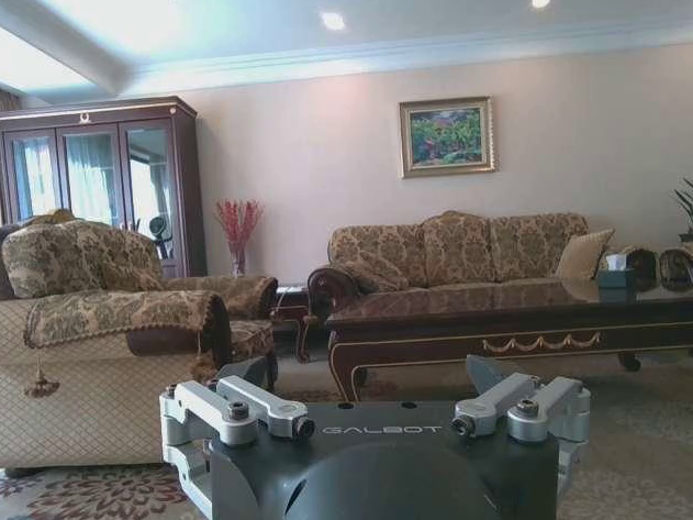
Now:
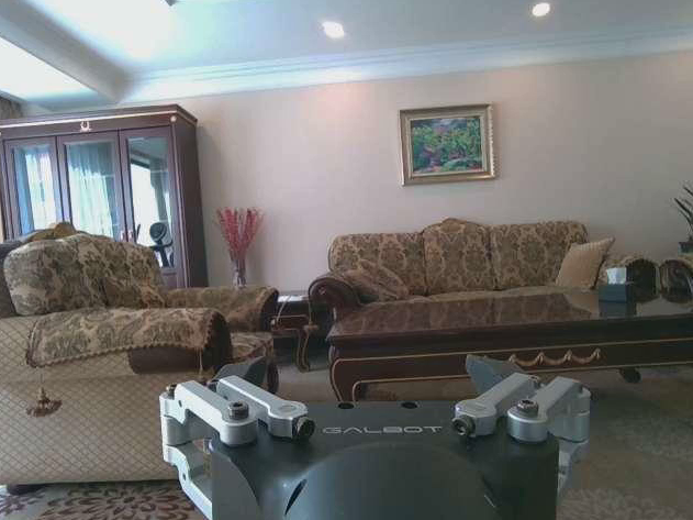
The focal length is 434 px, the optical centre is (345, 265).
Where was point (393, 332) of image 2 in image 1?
[392, 316]
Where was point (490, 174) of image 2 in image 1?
[490, 166]
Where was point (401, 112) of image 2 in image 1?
[401, 105]
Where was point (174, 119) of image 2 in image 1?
[173, 111]
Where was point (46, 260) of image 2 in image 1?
[44, 242]
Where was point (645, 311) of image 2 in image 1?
[645, 298]
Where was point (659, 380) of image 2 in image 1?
[659, 369]
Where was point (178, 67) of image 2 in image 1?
[178, 60]
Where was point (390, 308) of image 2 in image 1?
[389, 298]
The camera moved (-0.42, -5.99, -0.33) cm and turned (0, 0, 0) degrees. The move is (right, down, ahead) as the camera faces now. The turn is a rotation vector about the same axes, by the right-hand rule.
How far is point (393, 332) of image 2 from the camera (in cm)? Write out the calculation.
Same point in image 1: (392, 316)
Lens distortion: small
Without the rotation = (392, 316) rotated by (0, 0, 0) degrees = (392, 316)
Parallax in y = 316 - 332 = -16 px
Pixels from centre = 316 - 265 = 51 px
Depth = (focal length * move down - pixels from centre * move ahead) / parallax = (434 * (-5.99) - 51 * (-0.33)) / (-16) = (-2599.66 - (-16.83)) / (-16) = -2582.83 / (-16) = 161.4 cm
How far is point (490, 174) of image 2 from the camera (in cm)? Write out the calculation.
Same point in image 1: (490, 166)
Lens distortion: small
Without the rotation = (490, 166) rotated by (0, 0, 0) degrees = (490, 166)
Parallax in y = 166 - 174 = -8 px, too small to triangulate
Depth by eye ≈ 359.4 cm
